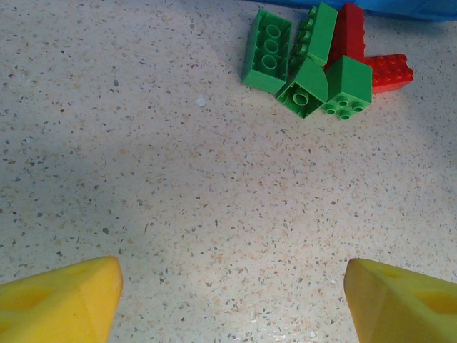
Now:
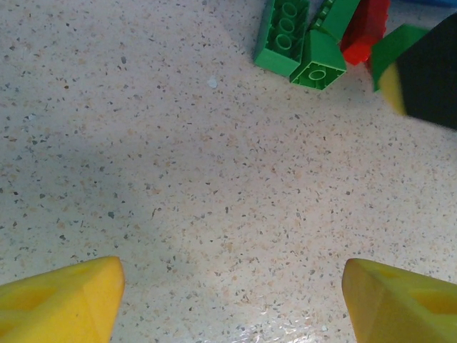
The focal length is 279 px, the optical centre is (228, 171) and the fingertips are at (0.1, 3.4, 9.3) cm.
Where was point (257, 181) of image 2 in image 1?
[245, 194]
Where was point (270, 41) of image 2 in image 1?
[257, 62]
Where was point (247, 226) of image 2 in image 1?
[236, 238]
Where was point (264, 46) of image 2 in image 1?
[251, 67]
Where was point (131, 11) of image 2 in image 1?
[123, 36]
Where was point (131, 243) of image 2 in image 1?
[124, 257]
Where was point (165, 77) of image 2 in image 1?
[155, 98]
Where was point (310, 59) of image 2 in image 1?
[294, 80]
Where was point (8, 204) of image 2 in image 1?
[7, 223]
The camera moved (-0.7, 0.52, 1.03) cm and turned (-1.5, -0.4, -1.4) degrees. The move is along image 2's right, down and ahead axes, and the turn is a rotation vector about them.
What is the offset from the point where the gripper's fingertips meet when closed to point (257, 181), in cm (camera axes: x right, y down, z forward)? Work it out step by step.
In image 1: (245, 194)
Lens distortion: small
With the camera's turn undone = (245, 194) rotated by (1.5, 0.4, 1.4) degrees = (246, 187)
Disparity in x = 246 - 257 = -11 px
Pixels from centre = 246 - 228 = 18 px
Depth = (focal length * move right - pixels from centre * move ahead) / disparity = (279 * (-0.7) - 18 * 1.03) / (-11) = (-195.3 - 18.54) / (-11) = -213.84 / (-11) = 19.4 cm
Right of the camera = (x - centre x) * depth / focal length = (257 - 228) * 19.4 / 279 = 2.0 cm
Down from the camera = (y - centre y) * depth / focal length = (181 - 171) * 19.4 / 279 = 0.7 cm
From the fingertips = (right, down, depth) - fingertips = (2.0, 0.7, 19.4) - (0.1, 3.4, 9.3) = (1.9, -2.7, 10.1) cm
Between the fingers? no
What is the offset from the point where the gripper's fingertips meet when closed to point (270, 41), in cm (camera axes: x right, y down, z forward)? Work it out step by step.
In image 1: (257, 62)
Lens distortion: small
With the camera's turn undone = (257, 62) rotated by (1.5, 0.4, 1.4) degrees = (262, 54)
Disparity in y = 54 - 41 = 13 px
Pixels from centre = 54 - 171 = -117 px
Depth = (focal length * move down - pixels from centre * move ahead) / disparity = (279 * 0.52 - (-117) * 1.03) / 13 = (145.08 - (-120.51)) / 13 = 265.59 / 13 = 20.4 cm
Right of the camera = (x - centre x) * depth / focal length = (270 - 228) * 20.4 / 279 = 3.1 cm
Down from the camera = (y - centre y) * depth / focal length = (41 - 171) * 20.4 / 279 = -9.5 cm
From the fingertips = (right, down, depth) - fingertips = (3.1, -9.5, 20.4) - (0.1, 3.4, 9.3) = (3.0, -12.9, 11.1) cm
Between the fingers? no
